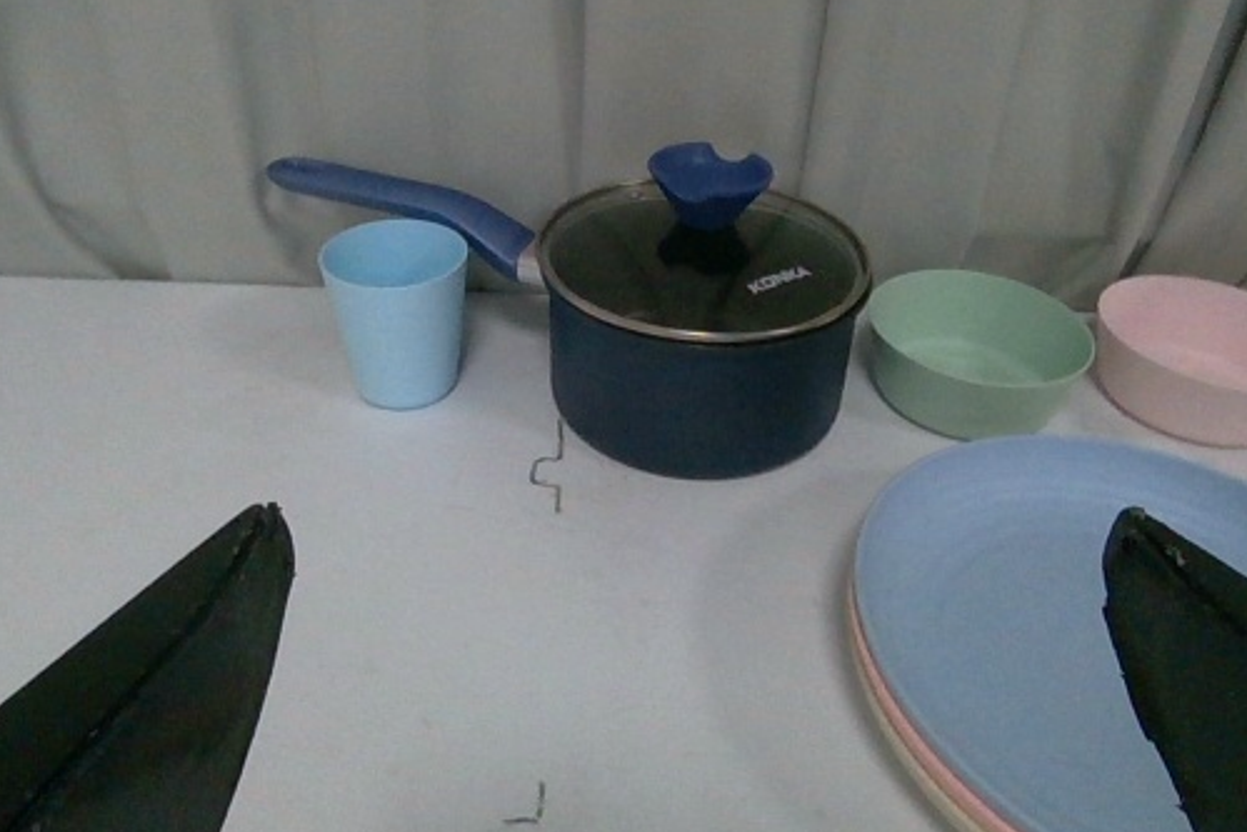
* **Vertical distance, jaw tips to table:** 25.7 cm
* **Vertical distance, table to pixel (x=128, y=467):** 0.0 cm
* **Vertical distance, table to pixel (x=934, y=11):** 19.9 cm
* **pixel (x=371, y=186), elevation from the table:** 9.6 cm
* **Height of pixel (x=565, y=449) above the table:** 0.0 cm
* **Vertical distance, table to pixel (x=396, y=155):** 10.8 cm
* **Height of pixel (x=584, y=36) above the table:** 18.0 cm
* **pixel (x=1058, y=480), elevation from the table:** 2.2 cm
